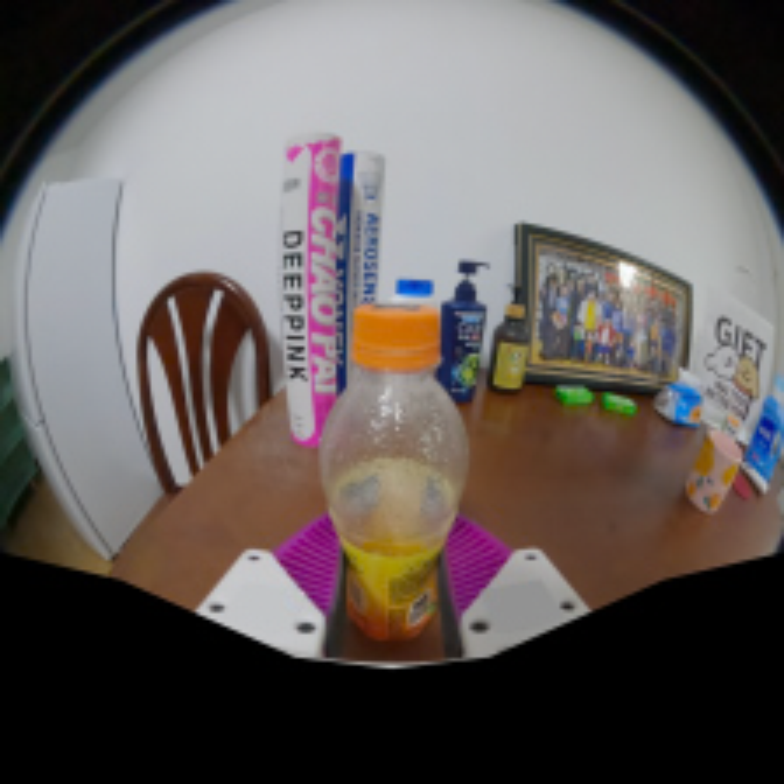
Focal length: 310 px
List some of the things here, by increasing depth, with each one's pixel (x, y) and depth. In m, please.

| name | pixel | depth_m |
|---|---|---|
| pink and white tube | [313, 159] | 0.254 |
| blue and white tube | [362, 176] | 0.337 |
| dark blue pump bottle | [463, 320] | 0.469 |
| green plastic packet | [617, 404] | 0.514 |
| green plastic packet | [568, 393] | 0.545 |
| amber pump bottle | [505, 372] | 0.556 |
| brown wooden chair | [239, 316] | 0.581 |
| framed group photo | [600, 316] | 0.586 |

